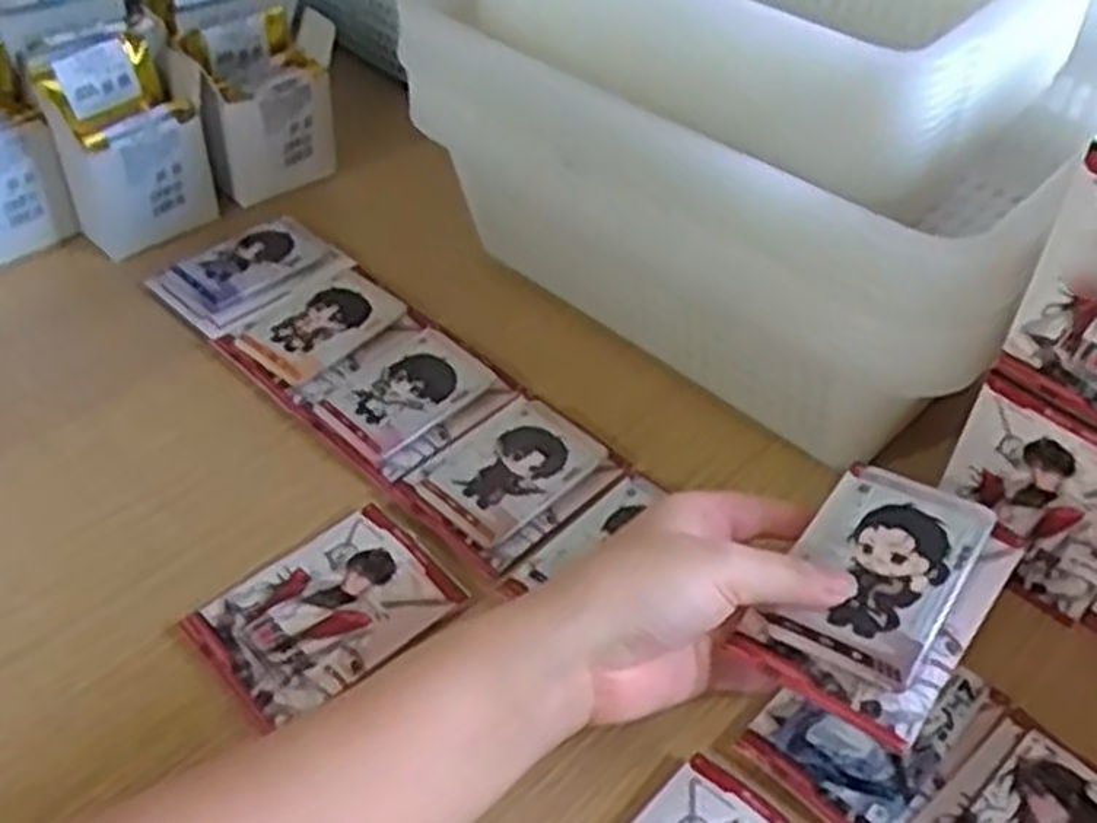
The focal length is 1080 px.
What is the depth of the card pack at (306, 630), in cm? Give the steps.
Edge pixels: (224, 680), (425, 550)
Real size ~ 10.5 cm
Size in the image = sqrt((425 - 224)**2 + (680 - 550)**2) = 239 px
Distance = focal length * real size / size in the image = 1080 * 10.5 / 239 = 47.4 cm
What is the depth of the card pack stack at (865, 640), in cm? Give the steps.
Edge pixels: (941, 491), (814, 704)
Real size ~ 9.2 cm
Size in the image = sqrt((941 - 814)**2 + (704 - 491)**2) = 248 px
Distance = focal length * real size / size in the image = 1080 * 9.2 / 248 = 40.1 cm
